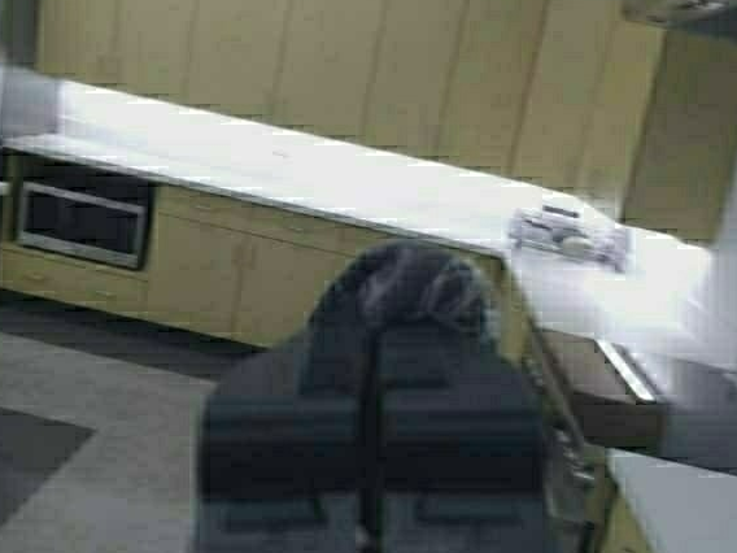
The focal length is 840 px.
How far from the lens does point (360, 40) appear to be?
3.76m

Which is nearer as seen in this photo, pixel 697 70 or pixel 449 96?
pixel 697 70

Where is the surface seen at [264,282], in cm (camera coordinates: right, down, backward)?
(-47.5, 2.6, -386.7)

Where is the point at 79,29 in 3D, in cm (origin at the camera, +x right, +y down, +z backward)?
(-131.6, -113.1, -386.0)

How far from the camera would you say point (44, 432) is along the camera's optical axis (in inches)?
114.92

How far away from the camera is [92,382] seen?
3390 mm

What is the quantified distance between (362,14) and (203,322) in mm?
1579

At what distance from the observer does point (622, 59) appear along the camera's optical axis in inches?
120.15

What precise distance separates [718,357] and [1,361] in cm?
265.3

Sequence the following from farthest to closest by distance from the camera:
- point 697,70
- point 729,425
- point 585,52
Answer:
1. point 585,52
2. point 697,70
3. point 729,425

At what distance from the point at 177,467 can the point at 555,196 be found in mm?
2139

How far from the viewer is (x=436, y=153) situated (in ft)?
12.71

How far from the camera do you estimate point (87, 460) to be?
9.180 ft

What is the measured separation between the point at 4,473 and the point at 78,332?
1285 mm

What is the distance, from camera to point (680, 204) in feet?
8.96

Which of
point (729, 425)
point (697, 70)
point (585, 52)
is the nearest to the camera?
point (729, 425)

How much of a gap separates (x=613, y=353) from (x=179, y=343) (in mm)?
2285

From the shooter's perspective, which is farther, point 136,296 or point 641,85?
point 136,296

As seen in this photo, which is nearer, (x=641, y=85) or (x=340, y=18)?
(x=641, y=85)

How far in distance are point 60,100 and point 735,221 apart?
3.10 meters

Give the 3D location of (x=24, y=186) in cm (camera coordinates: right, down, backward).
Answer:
(-154.4, -40.7, -383.2)

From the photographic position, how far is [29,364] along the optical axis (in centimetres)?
341.9

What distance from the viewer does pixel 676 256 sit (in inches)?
118.60
